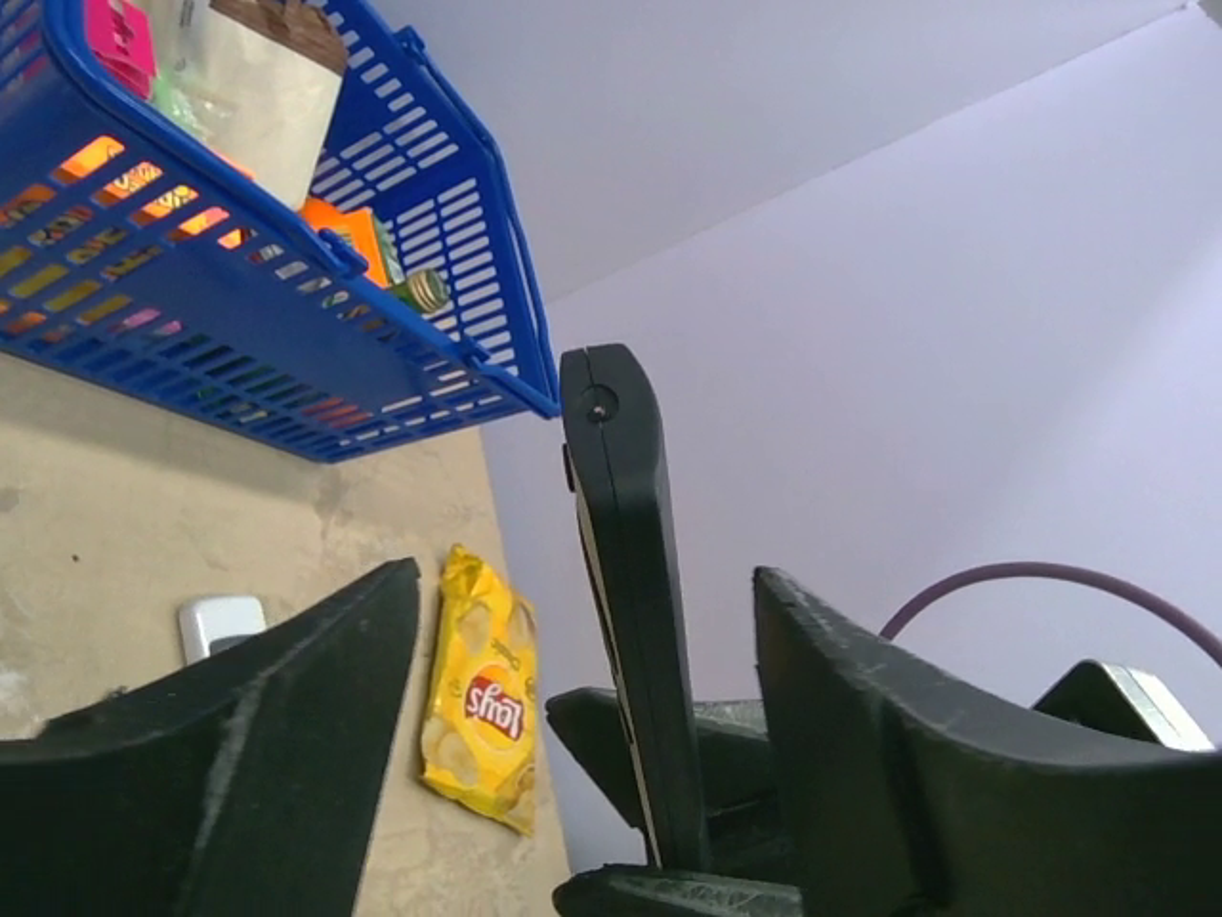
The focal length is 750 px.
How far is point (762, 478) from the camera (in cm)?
83.5
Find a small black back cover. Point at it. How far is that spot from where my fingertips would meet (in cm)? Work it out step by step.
Where the fingertips would meet: pixel (581, 588), depth ≈ 14.8 cm
Small black back cover: pixel (613, 419), depth ≈ 10.5 cm
Ahead = object depth - fingertip depth = 10.5 - 14.8 = -4.3 cm
Right of the fingertips ≈ 0.7 cm
Down from the fingertips ≈ -3.1 cm
Distance = √(ahead² + right² + down²) = √((-4.3)² + 0.7² + (-3.1)²) = 5.3 cm
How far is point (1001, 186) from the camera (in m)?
0.826
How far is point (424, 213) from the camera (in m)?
0.668
